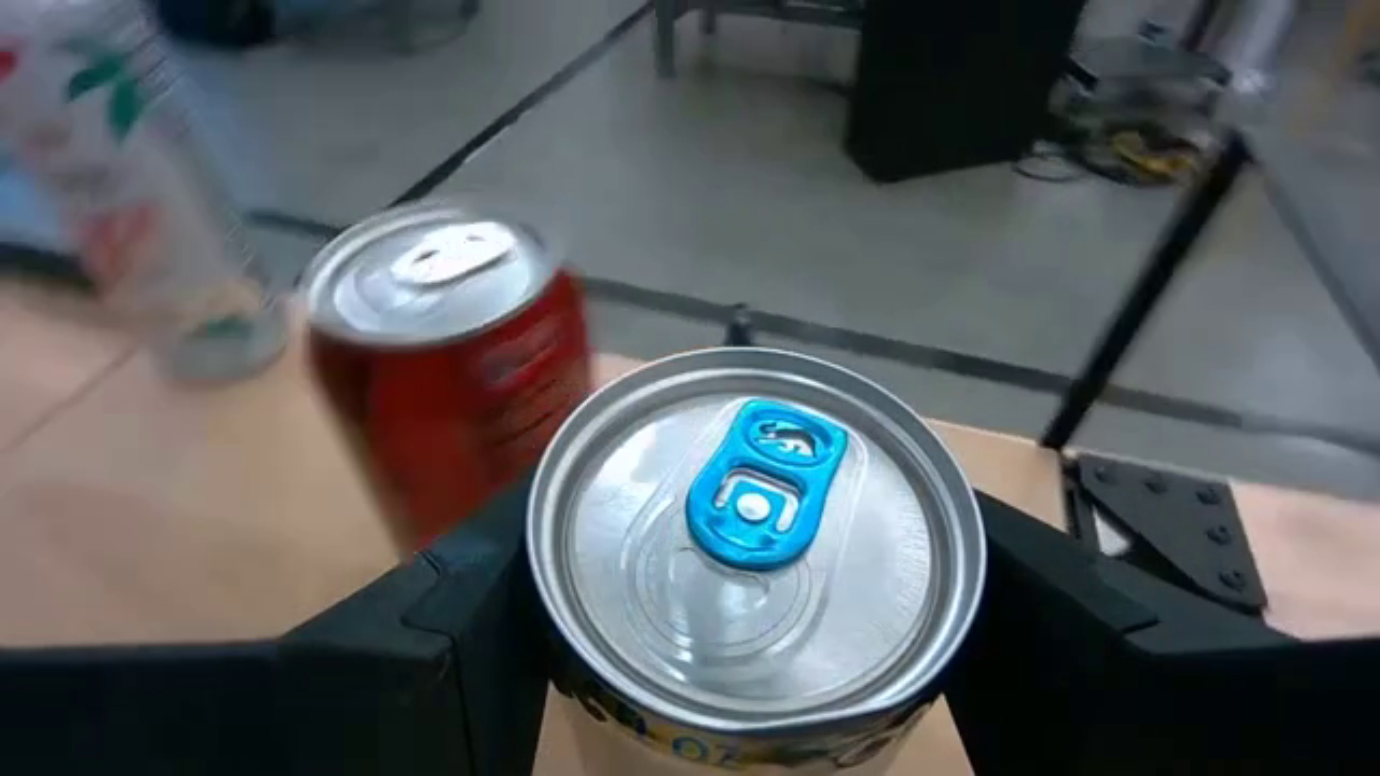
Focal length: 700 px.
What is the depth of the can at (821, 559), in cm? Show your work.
True size ~ 5.0 cm
Edge pixels: (531, 562), (984, 558)
Apparent size = sqrt((984 - 531)**2 + (562 - 558)**2) = 453 px
Depth = focal length * true size / apparent size = 700 * 5.0 / 453 = 7.7 cm
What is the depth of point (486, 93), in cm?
264.4
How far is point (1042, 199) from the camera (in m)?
2.15
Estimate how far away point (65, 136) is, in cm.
22.1
